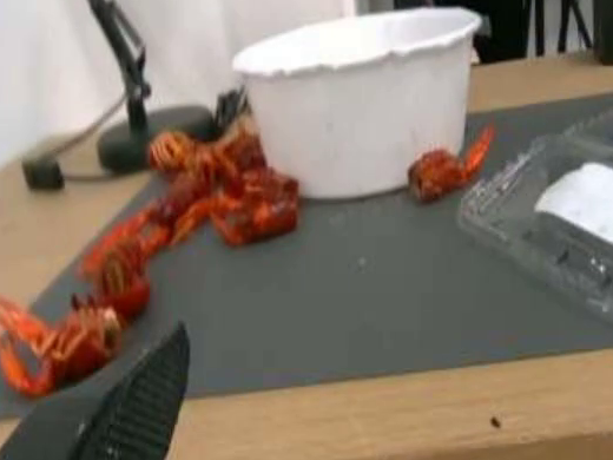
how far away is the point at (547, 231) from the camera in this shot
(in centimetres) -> It's about 34.5 centimetres away.
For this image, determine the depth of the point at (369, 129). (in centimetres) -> The camera is 45.5 centimetres from the point at (369, 129).
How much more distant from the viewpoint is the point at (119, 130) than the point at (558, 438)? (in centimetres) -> 52.2 centimetres more distance.
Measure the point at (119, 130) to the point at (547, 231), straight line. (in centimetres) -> That's roughly 56.5 centimetres.
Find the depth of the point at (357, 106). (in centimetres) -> Roughly 44.9 centimetres from the viewpoint.
